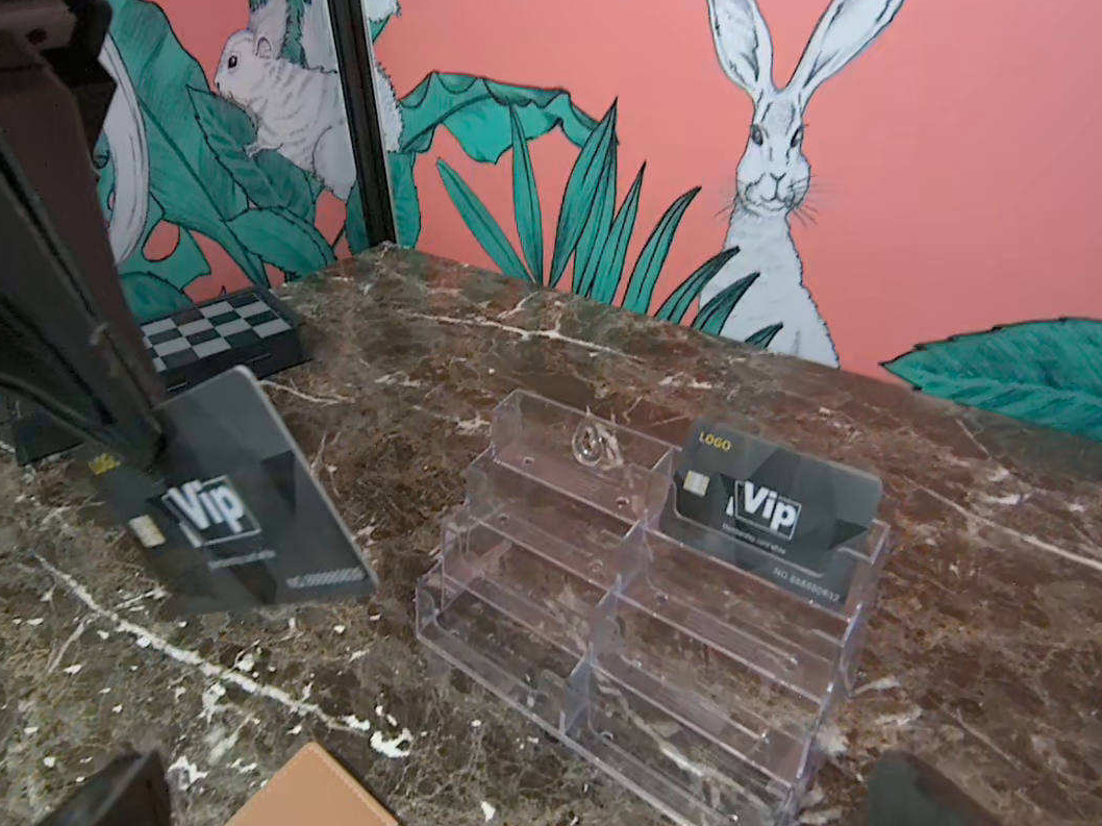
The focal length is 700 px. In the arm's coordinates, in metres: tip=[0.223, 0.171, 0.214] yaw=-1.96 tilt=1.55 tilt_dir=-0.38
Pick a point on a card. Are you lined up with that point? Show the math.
Card: pixel (772, 496)
Going straight down, the gripper lands: below the picture
Offset right in the picture ≈ 0.110 m
Offset up in the picture ≈ 0.196 m
Picture right, in the arm's axes = (cos(yaw), sin(yaw)) = (cos(-1.96), sin(-1.96)) = (-0.379, -0.925)
Picture up, in the arm's axes = (-sin(yaw), cos(yaw)) = (0.925, -0.379)
Move = offset right × picture right + offset up × picture up = 0.110 × (-0.379, -0.925) + 0.196 × (0.925, -0.379) = (0.140, -0.176) m
Goal = tip + move = (0.223, 0.171) + (0.140, -0.176) = (0.363, -0.005) m
Distance to move = √(0.140² + (-0.176)²) = 0.225 m
Lined up (within 0.02 m)? 0.225 ≥ 0.02, so no
